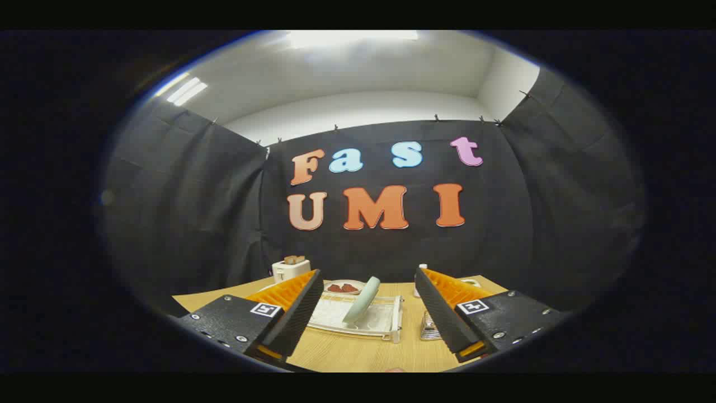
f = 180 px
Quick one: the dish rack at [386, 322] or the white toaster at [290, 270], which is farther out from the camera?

the white toaster

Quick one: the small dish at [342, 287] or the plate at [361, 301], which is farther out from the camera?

the small dish

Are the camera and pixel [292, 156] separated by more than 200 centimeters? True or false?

false

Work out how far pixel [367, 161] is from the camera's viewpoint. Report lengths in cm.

approx. 100.4 centimeters

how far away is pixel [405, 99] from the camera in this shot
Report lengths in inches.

approx. 68.1 inches

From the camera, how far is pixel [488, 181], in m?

approx. 0.843 meters

